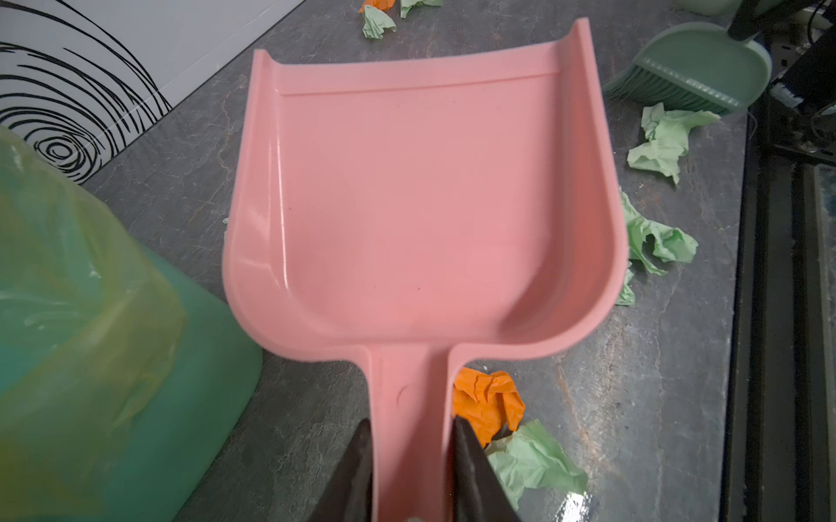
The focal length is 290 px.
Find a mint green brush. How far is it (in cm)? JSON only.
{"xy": [701, 68], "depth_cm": 29.8}
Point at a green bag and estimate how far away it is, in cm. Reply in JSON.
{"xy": [91, 309], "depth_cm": 9.6}
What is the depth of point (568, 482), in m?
0.21
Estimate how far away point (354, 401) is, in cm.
24.4
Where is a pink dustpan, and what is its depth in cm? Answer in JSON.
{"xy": [425, 247], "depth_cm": 12.4}
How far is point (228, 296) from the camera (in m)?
0.09
